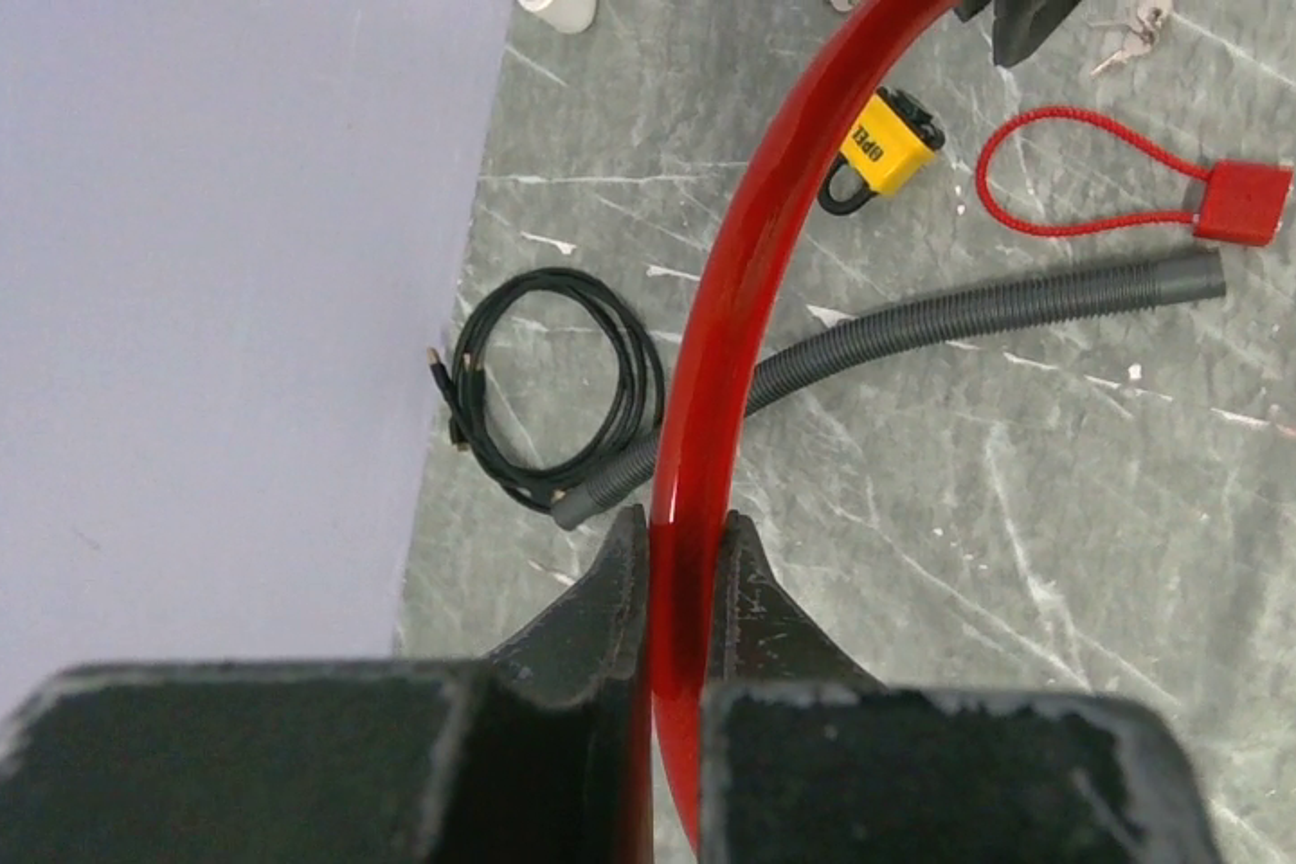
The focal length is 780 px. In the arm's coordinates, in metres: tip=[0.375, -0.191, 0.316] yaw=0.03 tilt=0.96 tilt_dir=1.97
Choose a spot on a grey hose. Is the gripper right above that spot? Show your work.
Grey hose: at (1095, 292)
Going straight down, the gripper lands at: (975, 464)
Error right in the picture ≈ 0.059 m
Error up in the picture ≈ 0.084 m
Picture right, in the arm's axes = (cos(yaw), sin(yaw)) = (cos(0.03), sin(0.03)) = (1.000, 0.030)
Picture up, in the arm's axes = (-sin(yaw), cos(yaw)) = (-0.030, 1.000)
Move = error right × picture right + error up × picture up = 0.059 × (1.000, 0.030) + 0.084 × (-0.030, 1.000) = (0.056, 0.086) m
New position = tip + move = (0.375, -0.191) + (0.056, 0.086) = (0.431, -0.105) m
Distance to move = √(0.056² + 0.086²) = 0.103 m
Lined up (within 0.02 m)? 0.103 ≥ 0.02, so no
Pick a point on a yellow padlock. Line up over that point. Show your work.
Yellow padlock: at (893, 143)
Going straight down, the gripper lands at: (975, 464)
Error right in the picture ≈ -0.037 m
Error up in the picture ≈ 0.165 m
Picture right, in the arm's axes = (cos(yaw), sin(yaw)) = (cos(0.03), sin(0.03)) = (1.000, 0.030)
Picture up, in the arm's axes = (-sin(yaw), cos(yaw)) = (-0.030, 1.000)
Move = error right × picture right + error up × picture up = -0.037 × (1.000, 0.030) + 0.165 × (-0.030, 1.000) = (-0.042, 0.164) m
New position = tip + move = (0.375, -0.191) + (-0.042, 0.164) = (0.333, -0.027) m
Distance to move = √((-0.042)² + 0.164²) = 0.169 m
Lined up before moving (within 0.02 m)? 0.169 ≥ 0.02, so no
